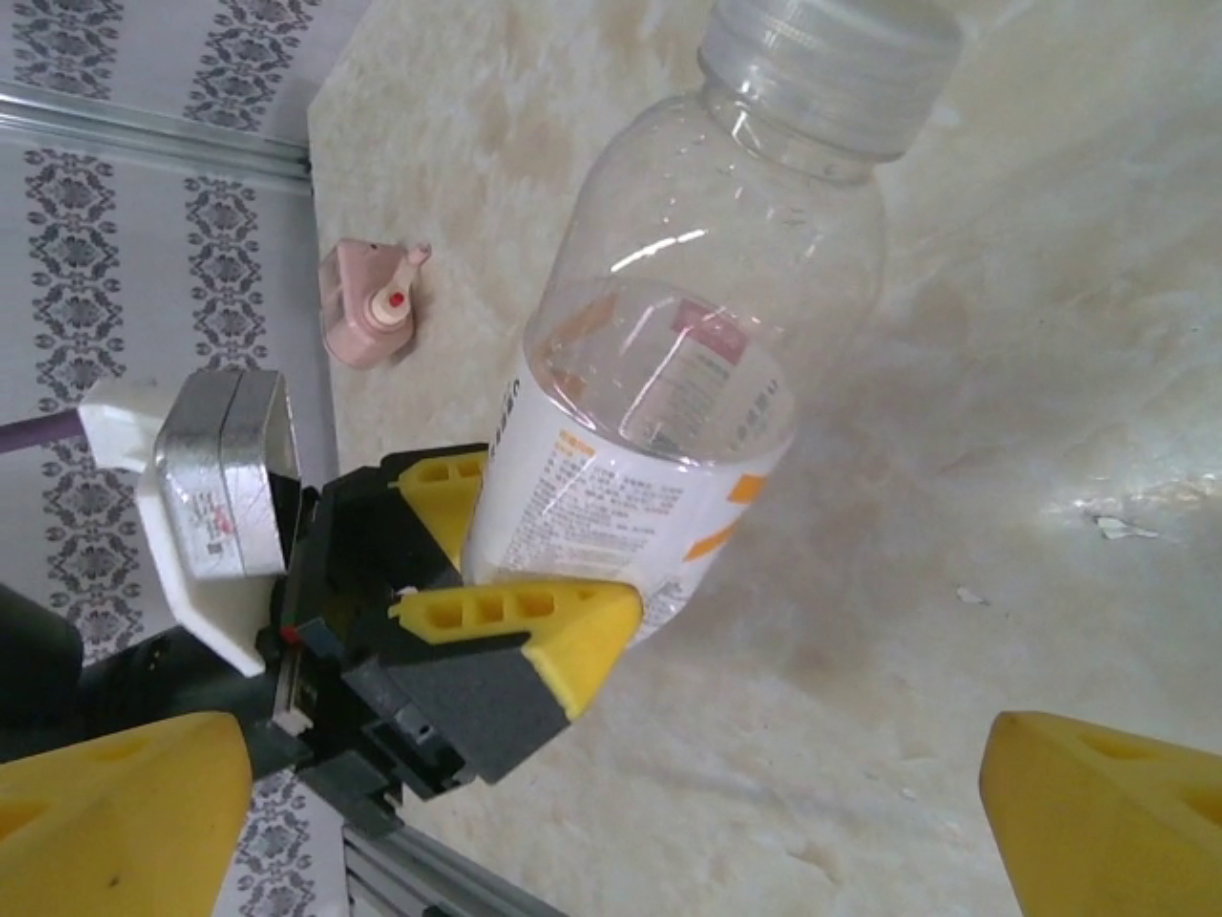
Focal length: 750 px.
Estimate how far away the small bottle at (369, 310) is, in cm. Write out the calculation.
Actual size: about 9.4 cm
Edges: (364, 366), (376, 245)
Apparent size = sqrt((376 - 364)^2 + (366 - 245)^2) = 122 px
Depth = focal length * actual size / apparent size = 750 * 9.4 / 122 = 57.8 cm
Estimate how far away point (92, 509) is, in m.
0.697
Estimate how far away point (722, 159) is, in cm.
13.5
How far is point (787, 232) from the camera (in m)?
0.139
